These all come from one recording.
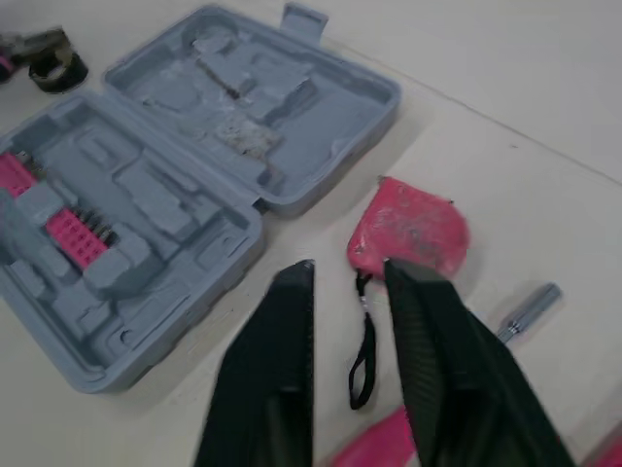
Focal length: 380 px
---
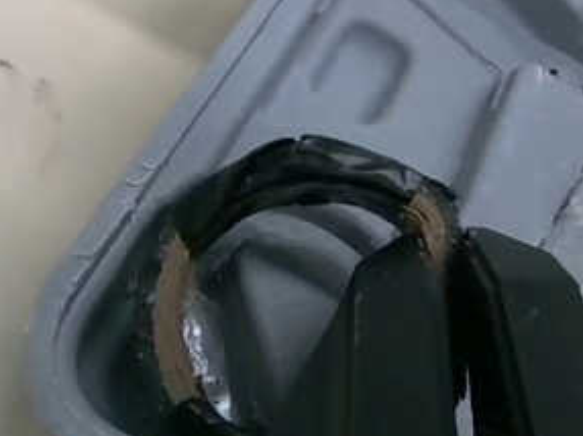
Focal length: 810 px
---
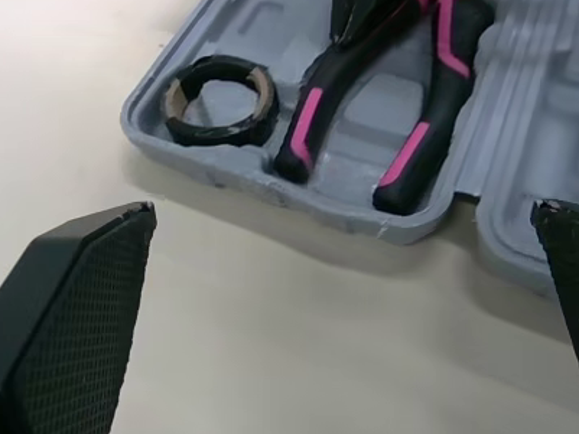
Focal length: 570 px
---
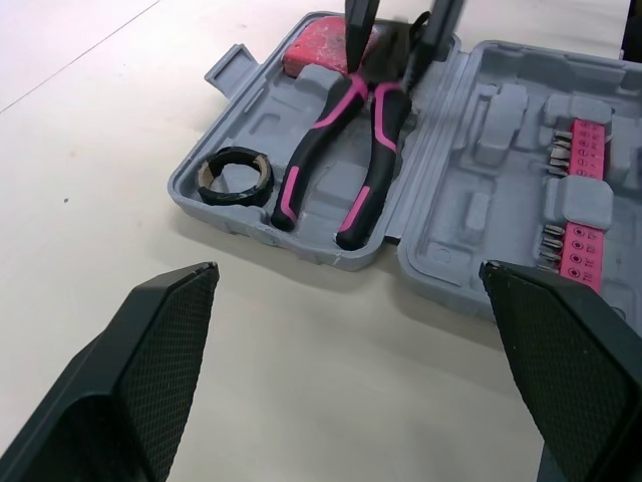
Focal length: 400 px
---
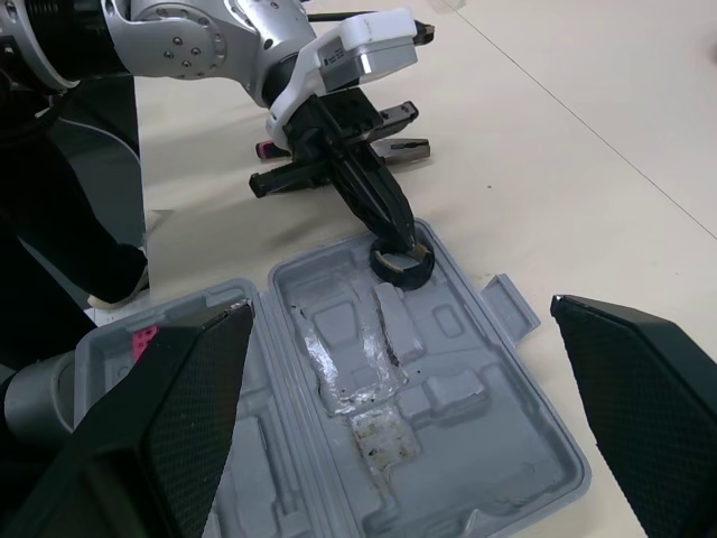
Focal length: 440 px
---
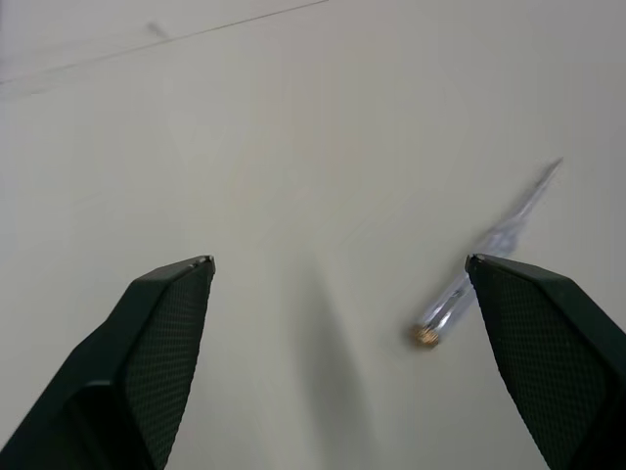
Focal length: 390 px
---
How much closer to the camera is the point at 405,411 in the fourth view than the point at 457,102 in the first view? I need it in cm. 11.3 centimeters
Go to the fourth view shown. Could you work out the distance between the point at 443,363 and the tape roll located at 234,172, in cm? 15.5 centimeters
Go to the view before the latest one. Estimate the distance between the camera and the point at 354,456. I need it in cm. 23.3 centimeters
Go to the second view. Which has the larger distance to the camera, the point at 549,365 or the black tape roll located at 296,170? the black tape roll located at 296,170
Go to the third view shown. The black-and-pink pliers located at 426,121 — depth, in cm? 18.9 centimeters
